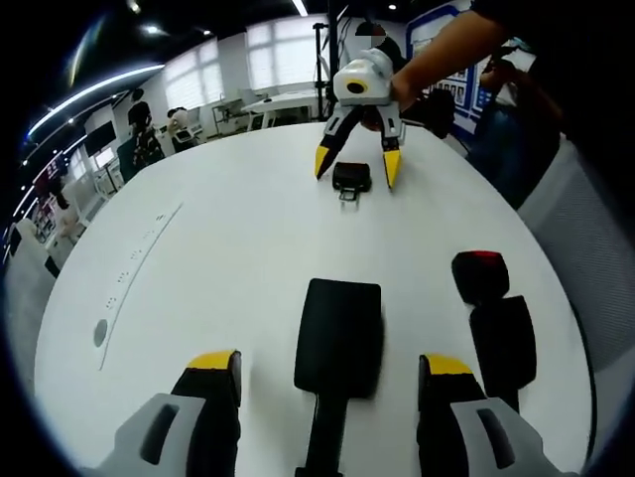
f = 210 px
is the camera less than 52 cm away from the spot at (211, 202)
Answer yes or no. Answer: Yes.
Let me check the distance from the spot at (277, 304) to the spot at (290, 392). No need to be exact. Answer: 7 cm.
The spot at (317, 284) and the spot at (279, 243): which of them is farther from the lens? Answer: The spot at (279, 243).
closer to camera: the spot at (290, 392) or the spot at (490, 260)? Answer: The spot at (290, 392).
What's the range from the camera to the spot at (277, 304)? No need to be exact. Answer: 16 cm.
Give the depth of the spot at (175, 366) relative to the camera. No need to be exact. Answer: 12 cm.
